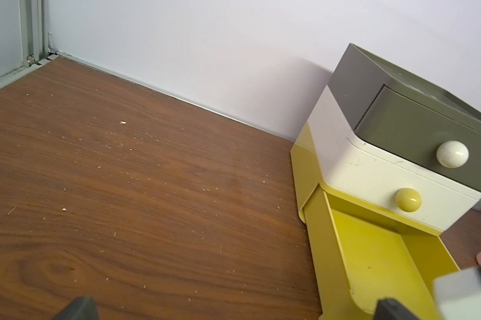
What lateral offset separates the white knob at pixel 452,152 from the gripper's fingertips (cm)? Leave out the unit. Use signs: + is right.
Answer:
+23.2
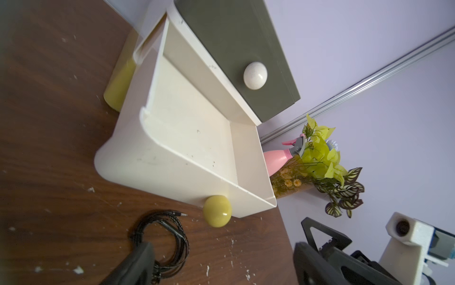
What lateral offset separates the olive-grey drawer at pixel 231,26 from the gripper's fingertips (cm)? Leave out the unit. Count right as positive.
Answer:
+0.4
